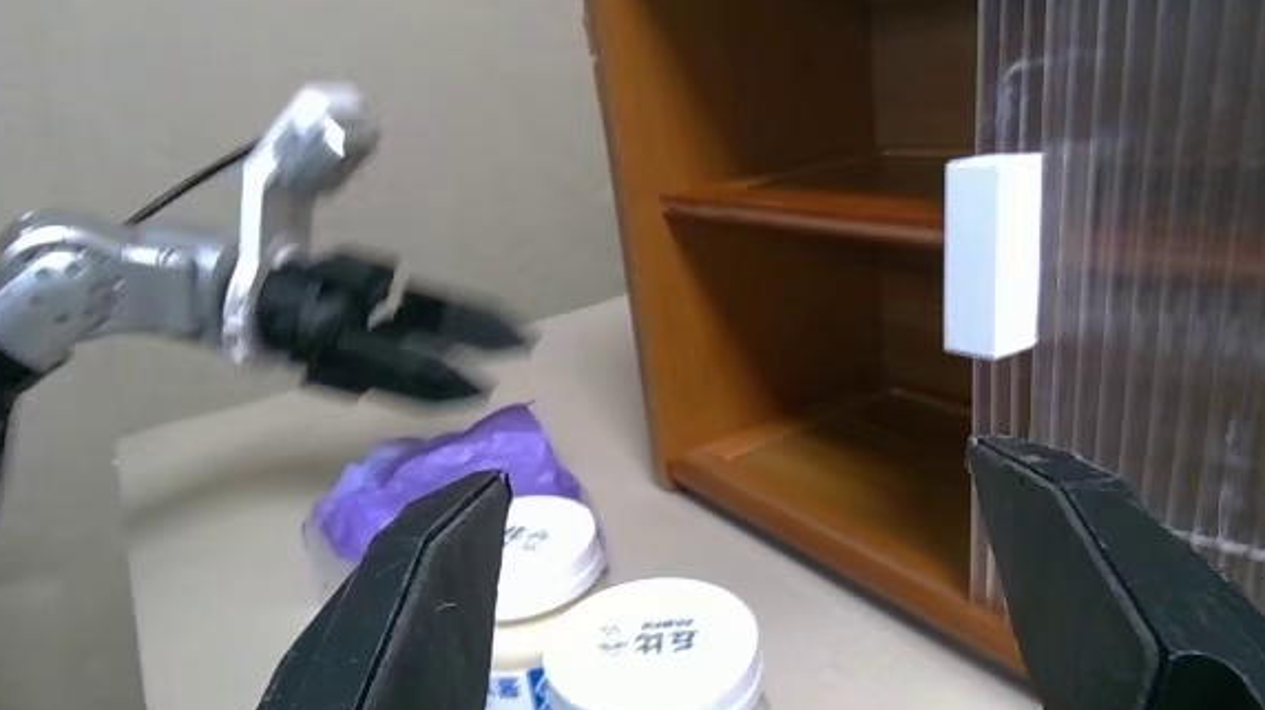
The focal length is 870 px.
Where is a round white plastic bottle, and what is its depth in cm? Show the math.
Location: (653, 669)
Endpoints: (550, 706), (762, 685)
Span in the image = sqrt((762 - 550)^2 + (706 - 685)^2) = 213 px
Real span ≈ 4.9 cm
Depth = focal length * real span / span in the image = 870 * 4.9 / 213 = 20.0 cm
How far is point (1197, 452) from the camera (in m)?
0.239
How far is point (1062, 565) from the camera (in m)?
0.083
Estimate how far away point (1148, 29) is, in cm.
22.2
